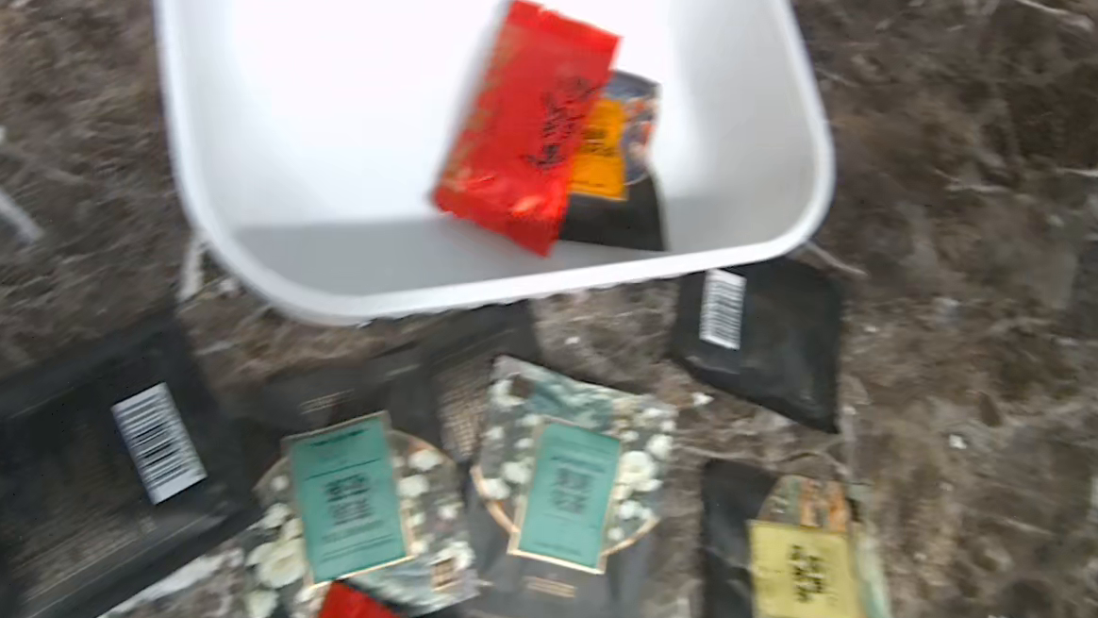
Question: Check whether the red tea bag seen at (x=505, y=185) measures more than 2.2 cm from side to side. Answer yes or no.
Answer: Yes.

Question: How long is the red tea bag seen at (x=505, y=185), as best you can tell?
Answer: 10.1 cm.

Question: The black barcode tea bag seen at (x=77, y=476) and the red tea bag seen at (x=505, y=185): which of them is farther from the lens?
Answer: The red tea bag.

